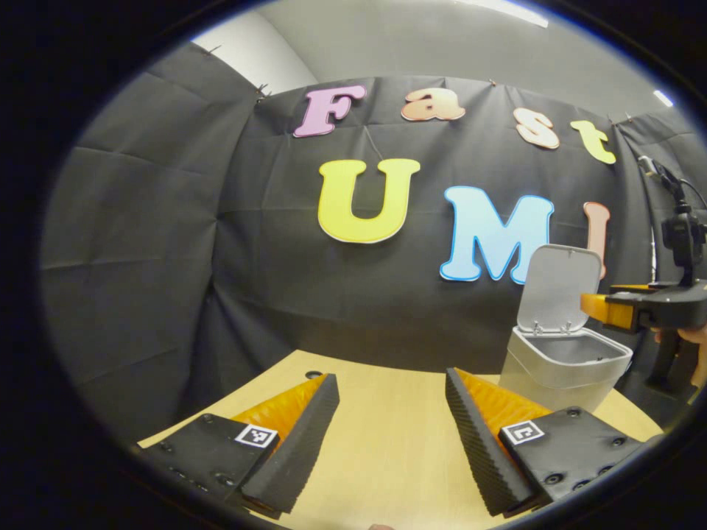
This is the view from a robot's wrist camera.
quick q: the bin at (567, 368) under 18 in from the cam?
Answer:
yep
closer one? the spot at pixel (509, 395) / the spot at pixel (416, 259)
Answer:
spot at pixel (509, 395)
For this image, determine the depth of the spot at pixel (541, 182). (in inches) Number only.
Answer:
24.5
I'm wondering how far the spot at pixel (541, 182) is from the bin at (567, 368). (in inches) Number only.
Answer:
31.0
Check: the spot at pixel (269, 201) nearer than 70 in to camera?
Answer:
yep
